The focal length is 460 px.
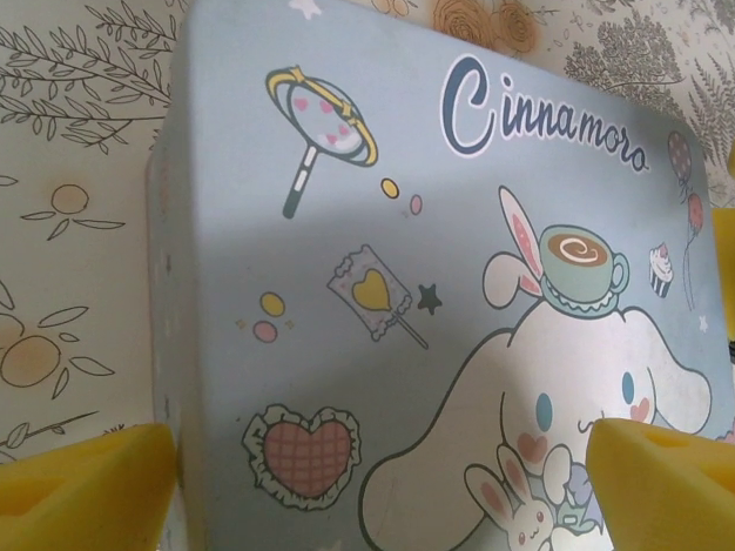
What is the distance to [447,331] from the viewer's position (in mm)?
88

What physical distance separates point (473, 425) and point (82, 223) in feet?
0.365

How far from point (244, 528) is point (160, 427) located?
3.5cm

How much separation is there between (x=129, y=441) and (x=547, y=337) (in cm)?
8.8

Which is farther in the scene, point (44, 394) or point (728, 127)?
point (728, 127)

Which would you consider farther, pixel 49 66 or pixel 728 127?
pixel 728 127

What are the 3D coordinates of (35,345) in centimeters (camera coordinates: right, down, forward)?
(-8.3, 1.8, 11.4)

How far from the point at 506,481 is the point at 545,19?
0.252 metres

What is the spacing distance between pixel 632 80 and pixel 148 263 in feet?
1.030

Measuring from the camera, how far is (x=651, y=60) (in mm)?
313

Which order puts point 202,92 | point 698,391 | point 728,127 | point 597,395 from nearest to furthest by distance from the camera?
point 202,92 < point 597,395 < point 698,391 < point 728,127

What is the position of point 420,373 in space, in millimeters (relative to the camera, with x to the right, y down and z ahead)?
(10, 18, 83)

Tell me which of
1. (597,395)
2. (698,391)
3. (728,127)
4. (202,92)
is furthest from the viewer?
(728,127)

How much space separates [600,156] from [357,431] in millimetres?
99

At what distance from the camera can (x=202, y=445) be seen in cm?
6.3

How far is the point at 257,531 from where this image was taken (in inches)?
2.55

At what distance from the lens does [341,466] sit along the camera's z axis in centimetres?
7.3

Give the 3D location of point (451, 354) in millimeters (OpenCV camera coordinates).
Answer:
(16, 15, 88)

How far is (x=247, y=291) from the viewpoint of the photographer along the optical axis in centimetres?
6.8

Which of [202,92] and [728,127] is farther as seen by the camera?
[728,127]

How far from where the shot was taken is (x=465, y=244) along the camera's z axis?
0.303 feet

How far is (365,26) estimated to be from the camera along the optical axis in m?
0.084

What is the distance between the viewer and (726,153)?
0.366 metres
